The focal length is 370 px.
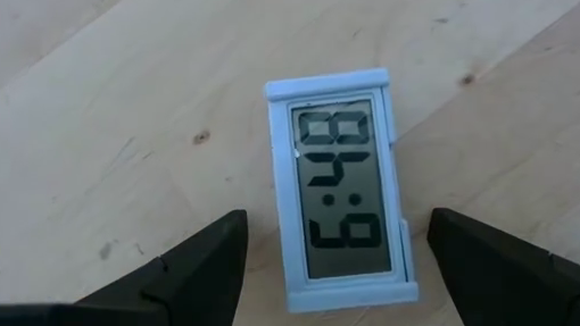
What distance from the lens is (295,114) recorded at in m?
0.099

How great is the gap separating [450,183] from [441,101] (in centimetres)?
2.3

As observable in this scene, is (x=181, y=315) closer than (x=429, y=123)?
Yes

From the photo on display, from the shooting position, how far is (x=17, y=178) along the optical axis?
0.118 m

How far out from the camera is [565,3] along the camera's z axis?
0.328 feet

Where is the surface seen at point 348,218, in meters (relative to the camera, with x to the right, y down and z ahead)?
(0.015, 0.014, 0.096)

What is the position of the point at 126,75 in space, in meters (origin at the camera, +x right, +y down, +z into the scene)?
(-0.050, -0.027, 0.115)

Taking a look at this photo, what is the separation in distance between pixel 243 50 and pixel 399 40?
0.046m

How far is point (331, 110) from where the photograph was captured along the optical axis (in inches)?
3.84

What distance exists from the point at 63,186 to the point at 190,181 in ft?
0.134

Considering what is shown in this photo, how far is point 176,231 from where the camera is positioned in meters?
0.111

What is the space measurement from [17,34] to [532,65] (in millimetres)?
158

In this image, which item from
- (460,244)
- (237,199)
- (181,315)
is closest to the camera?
(181,315)

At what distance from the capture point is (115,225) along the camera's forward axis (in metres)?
0.114

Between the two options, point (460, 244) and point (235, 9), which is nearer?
point (460, 244)

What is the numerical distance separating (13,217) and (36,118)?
0.104ft

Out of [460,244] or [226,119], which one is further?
[226,119]

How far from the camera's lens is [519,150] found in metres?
0.100

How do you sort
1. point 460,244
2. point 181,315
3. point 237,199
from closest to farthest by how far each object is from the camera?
point 181,315 → point 460,244 → point 237,199

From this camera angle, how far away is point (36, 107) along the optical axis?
0.118 m

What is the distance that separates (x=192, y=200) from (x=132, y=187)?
0.76 inches

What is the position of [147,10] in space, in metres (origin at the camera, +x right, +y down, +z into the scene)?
(-0.044, -0.047, 0.115)

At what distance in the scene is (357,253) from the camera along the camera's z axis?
9.4cm
